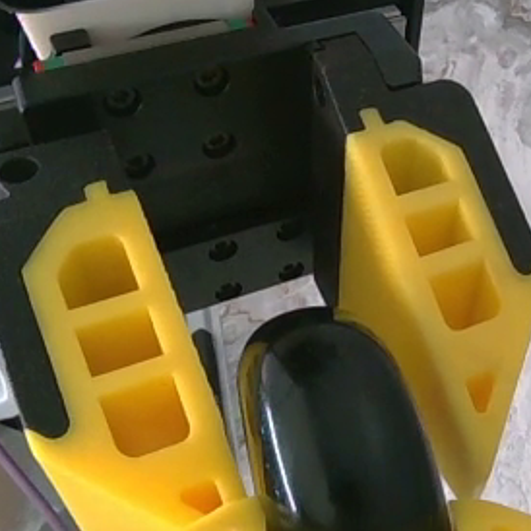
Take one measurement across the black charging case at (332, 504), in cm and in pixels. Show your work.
Real size ≈ 1.9 cm
Edge pixels: (269, 514), (443, 488)
Size in pixels = √((443 − 269)² + (514 − 488)²) = 176 px
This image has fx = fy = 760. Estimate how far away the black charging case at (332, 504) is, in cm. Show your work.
Distance from the camera = focal length × real size ÷ size in pixels = 760 × 1.9 ÷ 176 = 8.2 cm
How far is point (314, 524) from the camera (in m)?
0.078
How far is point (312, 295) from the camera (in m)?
0.566
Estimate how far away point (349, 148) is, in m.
0.127
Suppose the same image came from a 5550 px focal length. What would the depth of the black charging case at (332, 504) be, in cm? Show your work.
Distance from the camera = focal length × real size ÷ size in pixels = 5550 × 1.9 ÷ 176 = 59.9 cm
